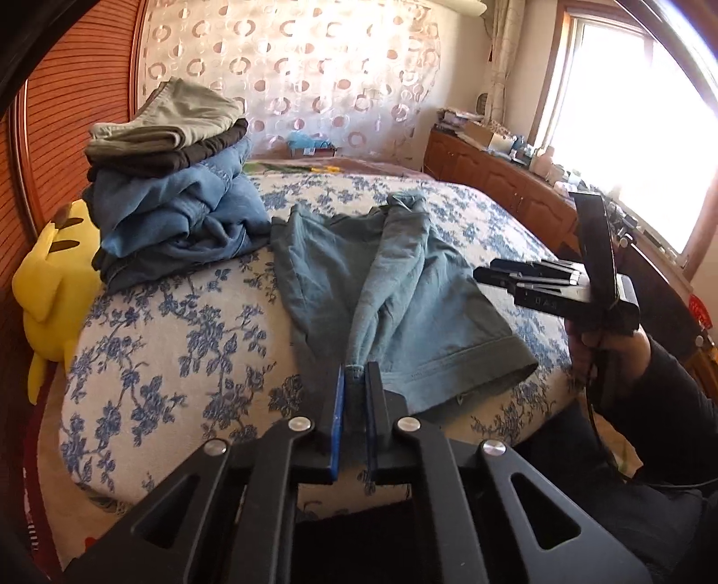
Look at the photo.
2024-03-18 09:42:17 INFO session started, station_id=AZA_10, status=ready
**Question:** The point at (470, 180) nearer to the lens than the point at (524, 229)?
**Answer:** No

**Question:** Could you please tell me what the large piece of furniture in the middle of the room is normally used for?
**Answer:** Sleeping or resting.

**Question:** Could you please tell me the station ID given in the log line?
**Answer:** AZA_10

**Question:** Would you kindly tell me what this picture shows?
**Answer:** A gripper reaches toward a blue-grey garment laid on a bed, beside a stack of folded clothes, while a person's hand holds a similar black device at the right of a sunlit bedroom.

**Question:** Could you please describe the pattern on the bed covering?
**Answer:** It has a blue floral pattern on a pale background.

